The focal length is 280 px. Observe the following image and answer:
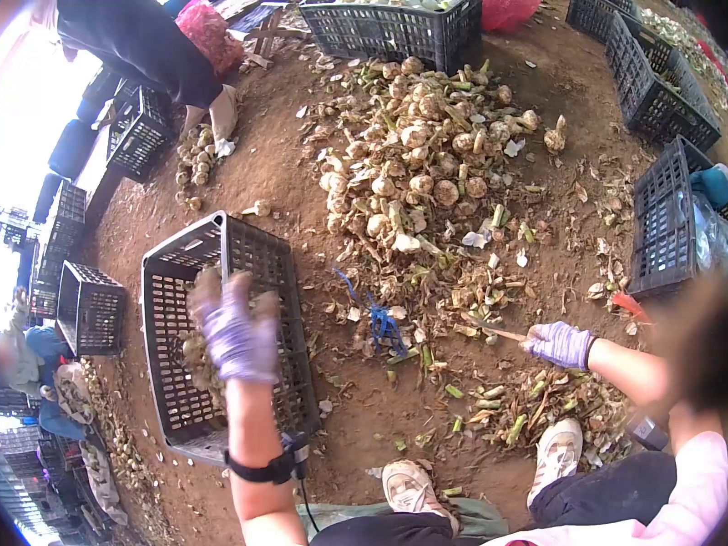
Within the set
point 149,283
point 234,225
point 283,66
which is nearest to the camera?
point 234,225

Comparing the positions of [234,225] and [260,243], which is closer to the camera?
[234,225]

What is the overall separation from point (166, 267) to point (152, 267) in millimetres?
42

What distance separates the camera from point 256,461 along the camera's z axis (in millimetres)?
247

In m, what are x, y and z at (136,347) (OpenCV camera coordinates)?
(-0.883, 0.281, 0.786)

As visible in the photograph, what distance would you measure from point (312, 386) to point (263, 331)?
0.329 metres

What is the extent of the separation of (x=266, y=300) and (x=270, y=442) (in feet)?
0.579

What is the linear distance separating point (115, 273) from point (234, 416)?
3.860ft

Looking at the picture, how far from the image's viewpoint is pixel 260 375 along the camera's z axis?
0.275m

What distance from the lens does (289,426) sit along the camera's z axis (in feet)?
1.492

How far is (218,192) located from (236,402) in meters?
0.701

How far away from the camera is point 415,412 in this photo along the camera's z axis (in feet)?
1.632

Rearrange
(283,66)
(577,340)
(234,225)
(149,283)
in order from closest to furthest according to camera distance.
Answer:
(577,340)
(234,225)
(149,283)
(283,66)

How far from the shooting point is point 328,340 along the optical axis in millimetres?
585

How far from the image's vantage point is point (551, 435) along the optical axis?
369 millimetres

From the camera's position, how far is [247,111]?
78.1cm

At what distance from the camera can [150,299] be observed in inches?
19.17

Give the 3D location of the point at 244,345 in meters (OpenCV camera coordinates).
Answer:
(-0.130, 0.078, 0.277)

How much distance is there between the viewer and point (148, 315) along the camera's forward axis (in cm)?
47.8

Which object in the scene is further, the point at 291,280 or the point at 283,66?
the point at 283,66

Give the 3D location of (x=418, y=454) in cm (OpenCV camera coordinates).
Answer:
(11.1, 37.0, 47.6)

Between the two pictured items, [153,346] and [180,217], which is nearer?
[153,346]

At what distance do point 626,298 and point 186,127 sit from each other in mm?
1465
